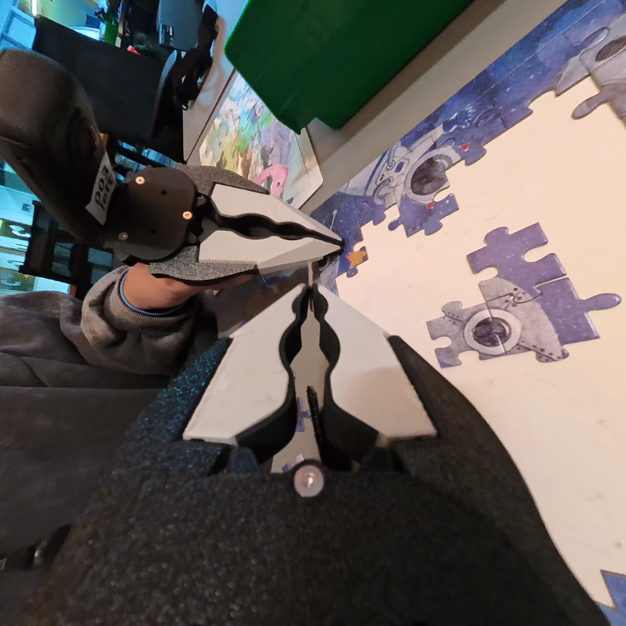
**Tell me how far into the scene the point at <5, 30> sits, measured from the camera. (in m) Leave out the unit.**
3.766

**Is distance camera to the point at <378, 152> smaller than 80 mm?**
no

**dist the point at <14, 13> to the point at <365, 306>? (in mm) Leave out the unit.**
7219

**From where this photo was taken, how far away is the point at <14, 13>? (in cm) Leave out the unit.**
385.1

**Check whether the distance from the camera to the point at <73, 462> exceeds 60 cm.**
no

